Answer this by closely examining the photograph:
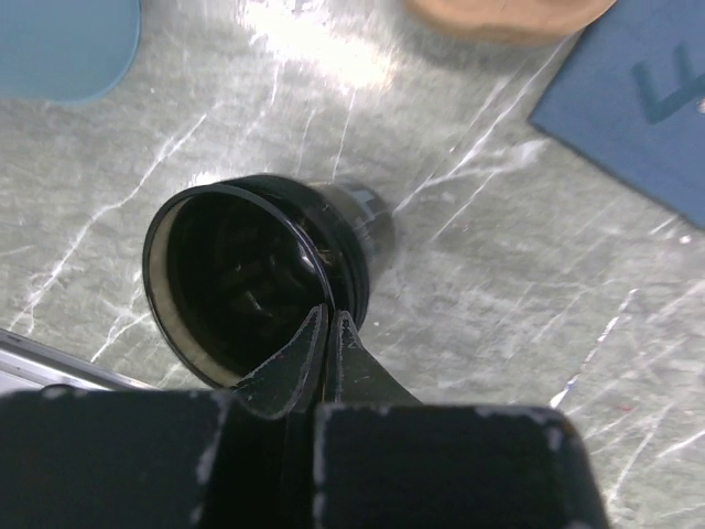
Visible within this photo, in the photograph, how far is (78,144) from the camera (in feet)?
0.889

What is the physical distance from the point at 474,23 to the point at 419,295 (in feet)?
0.549

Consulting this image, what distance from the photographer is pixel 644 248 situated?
280mm

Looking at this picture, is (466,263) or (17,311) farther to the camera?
(17,311)

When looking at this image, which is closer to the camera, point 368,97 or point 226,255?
point 226,255

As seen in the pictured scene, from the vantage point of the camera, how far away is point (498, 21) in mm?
183

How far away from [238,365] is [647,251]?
26.6 cm

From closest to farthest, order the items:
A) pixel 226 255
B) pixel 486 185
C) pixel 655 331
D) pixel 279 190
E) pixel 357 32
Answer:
pixel 279 190 → pixel 226 255 → pixel 357 32 → pixel 486 185 → pixel 655 331

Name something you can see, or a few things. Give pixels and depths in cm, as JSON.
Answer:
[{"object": "cup", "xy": [248, 277], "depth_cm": 21.1}]

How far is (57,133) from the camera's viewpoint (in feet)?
0.883

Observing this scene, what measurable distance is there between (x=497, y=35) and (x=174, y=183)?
20.5 centimetres

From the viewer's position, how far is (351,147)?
0.874 feet

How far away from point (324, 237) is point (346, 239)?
0.017m

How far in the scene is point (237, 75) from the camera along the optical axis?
0.838 ft

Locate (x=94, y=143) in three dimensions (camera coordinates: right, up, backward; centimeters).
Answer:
(-16.3, 7.8, -27.0)

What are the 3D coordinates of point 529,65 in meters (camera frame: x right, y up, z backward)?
(0.104, 0.117, -0.248)

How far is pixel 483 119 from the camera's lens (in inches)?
10.18

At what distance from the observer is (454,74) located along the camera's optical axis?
9.90 inches
